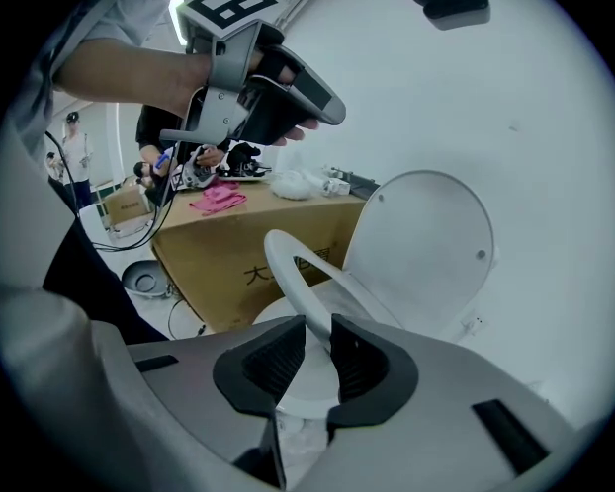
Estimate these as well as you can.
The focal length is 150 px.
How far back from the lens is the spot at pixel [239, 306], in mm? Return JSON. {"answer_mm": 531}
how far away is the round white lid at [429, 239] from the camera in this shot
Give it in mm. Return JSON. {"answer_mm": 266}
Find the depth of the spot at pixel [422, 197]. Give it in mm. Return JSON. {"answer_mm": 266}
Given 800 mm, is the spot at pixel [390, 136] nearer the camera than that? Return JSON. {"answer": true}
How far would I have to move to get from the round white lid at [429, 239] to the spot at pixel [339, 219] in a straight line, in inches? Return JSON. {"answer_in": 12.2}
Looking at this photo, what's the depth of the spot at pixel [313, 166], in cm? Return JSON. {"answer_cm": 99.4}
